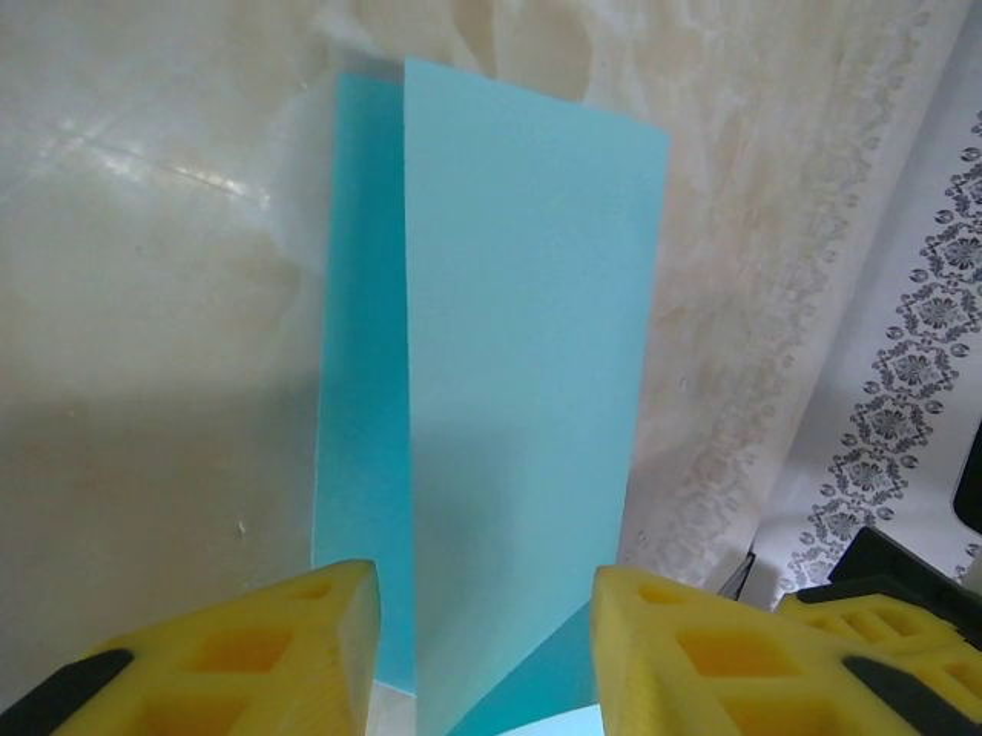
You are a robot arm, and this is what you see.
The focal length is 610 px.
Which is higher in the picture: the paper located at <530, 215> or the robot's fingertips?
The paper located at <530, 215>.

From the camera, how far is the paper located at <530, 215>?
Roughly 4.7 inches.

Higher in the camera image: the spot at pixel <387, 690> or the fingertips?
The fingertips.

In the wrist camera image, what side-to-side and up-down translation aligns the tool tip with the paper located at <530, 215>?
0.3 inches right / 1.9 inches up.

